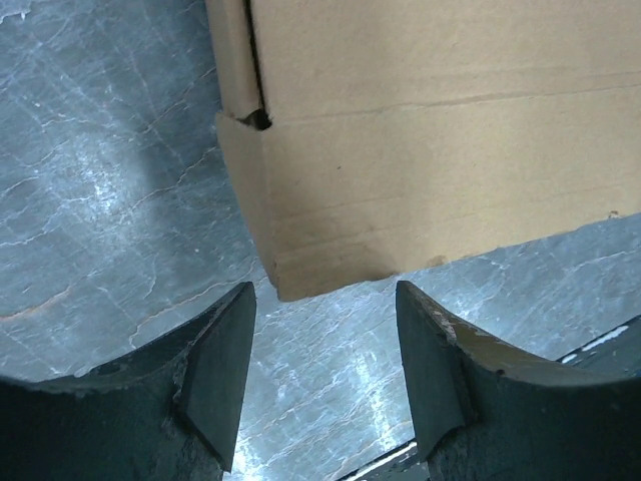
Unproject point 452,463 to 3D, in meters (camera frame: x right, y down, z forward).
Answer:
(0.027, 0.048, 0.083)

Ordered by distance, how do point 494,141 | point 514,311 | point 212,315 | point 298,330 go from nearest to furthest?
point 212,315
point 494,141
point 298,330
point 514,311

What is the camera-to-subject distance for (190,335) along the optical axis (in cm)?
9.4

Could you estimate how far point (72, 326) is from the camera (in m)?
0.170

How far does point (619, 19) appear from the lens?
139 millimetres

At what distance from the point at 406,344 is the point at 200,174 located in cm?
11.0

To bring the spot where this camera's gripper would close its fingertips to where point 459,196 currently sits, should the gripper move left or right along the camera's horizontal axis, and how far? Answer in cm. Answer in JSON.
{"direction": "right", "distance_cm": 4.9}

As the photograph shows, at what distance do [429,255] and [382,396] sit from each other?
0.138 m

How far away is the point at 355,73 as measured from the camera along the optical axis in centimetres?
11.3

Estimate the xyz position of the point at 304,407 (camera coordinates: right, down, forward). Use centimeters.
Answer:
(-1.3, 9.7, 22.6)

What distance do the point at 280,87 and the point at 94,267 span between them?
4.62 inches

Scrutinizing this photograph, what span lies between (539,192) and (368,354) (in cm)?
13.0

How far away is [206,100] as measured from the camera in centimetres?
16.2

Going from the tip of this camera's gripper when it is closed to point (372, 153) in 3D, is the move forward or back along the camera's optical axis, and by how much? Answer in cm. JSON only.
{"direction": "back", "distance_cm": 2.7}

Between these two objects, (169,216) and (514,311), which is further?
(514,311)

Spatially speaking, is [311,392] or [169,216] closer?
[169,216]

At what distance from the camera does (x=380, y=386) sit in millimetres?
241

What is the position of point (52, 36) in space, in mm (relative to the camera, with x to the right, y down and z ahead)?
(-98, -73, 139)

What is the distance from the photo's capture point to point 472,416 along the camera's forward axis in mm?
70

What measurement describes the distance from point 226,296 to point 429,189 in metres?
0.077

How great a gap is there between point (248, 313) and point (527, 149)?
0.383 ft

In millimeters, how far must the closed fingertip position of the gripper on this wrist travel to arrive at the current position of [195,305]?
71

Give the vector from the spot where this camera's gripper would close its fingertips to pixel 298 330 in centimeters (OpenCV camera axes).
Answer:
(-1.2, 2.9, 6.0)

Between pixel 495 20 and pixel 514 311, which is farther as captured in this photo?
pixel 514 311

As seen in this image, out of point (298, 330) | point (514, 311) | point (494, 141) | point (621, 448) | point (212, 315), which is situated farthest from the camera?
point (514, 311)

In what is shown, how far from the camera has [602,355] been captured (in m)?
0.313

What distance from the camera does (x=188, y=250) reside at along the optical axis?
6.98 inches
